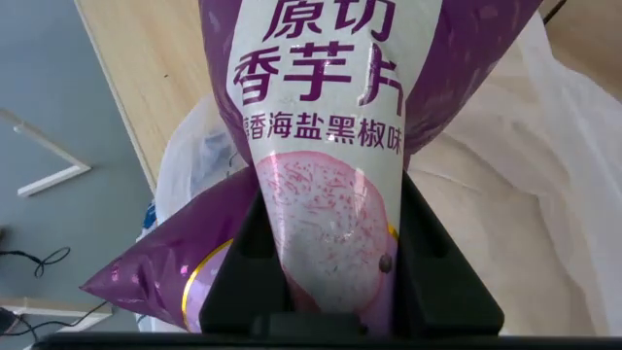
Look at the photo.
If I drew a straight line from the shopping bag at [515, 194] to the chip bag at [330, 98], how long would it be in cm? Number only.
21.9
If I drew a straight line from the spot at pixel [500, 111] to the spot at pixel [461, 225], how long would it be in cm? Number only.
8.7
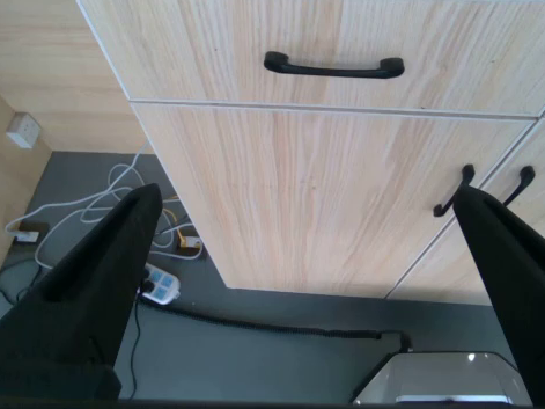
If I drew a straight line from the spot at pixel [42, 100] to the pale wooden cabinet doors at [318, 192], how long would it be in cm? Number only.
93.5
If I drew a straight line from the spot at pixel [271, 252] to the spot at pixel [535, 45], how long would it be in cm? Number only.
56.3
